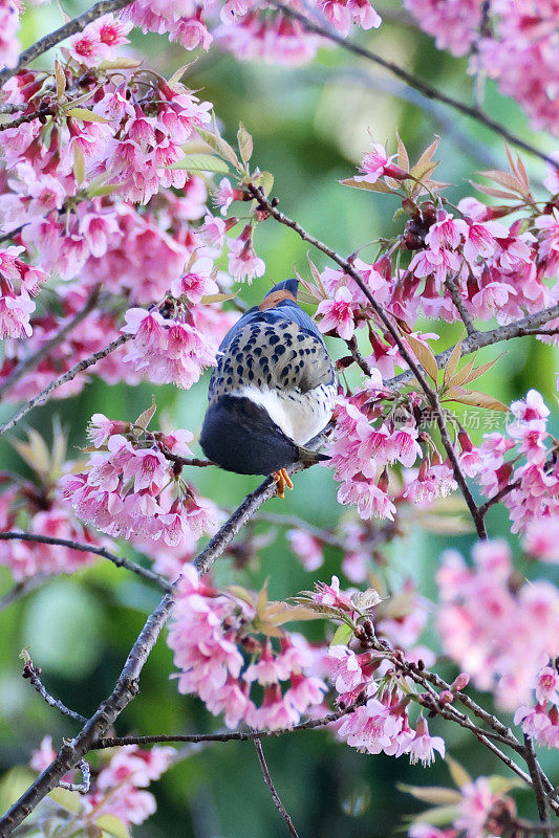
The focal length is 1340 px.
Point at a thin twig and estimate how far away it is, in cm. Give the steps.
Pixel: (224, 734)
Opposite edges: (90, 749), (361, 703)
Size in pixels = √((361 − 90)² + (749 − 703)²) = 275 px
True size ≈ 15.7 cm
Depth = focal length × true size / size in pixels = 1340 × 15.7 / 275 = 76.5 cm
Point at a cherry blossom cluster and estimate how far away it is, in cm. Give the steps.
Pixel: (378, 673)
Opposite edges: (363, 593), (396, 756)
Size in pixels = √((396 − 363)² + (756 − 593)²) = 166 px
True size ≈ 10.2 cm
Depth = focal length × true size / size in pixels = 1340 × 10.2 / 166 = 82.3 cm
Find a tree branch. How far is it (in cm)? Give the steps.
Pixel: (394, 334)
Opposite edges: (250, 183), (486, 535)
Size in pixels = √((486 − 250)² + (535 − 183)²) = 424 px
True size ≈ 24.5 cm
Depth = focal length × true size / size in pixels = 1340 × 24.5 / 424 = 77.4 cm
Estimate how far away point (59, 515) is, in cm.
121.2
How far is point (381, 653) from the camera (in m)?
0.808
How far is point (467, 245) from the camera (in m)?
0.886
